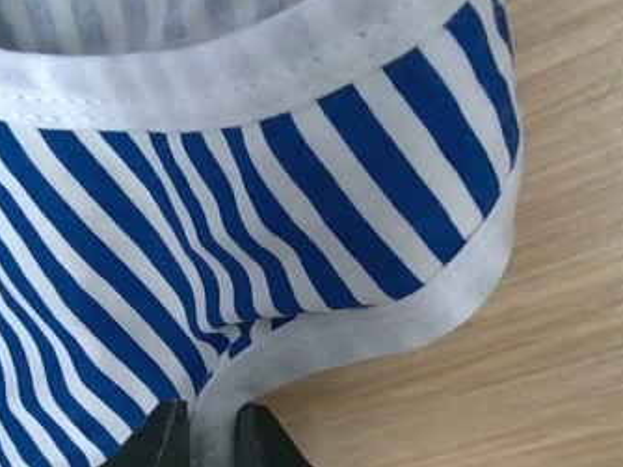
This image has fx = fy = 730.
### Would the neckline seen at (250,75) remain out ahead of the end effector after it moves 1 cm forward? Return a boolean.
True

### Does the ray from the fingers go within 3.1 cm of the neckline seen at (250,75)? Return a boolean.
False

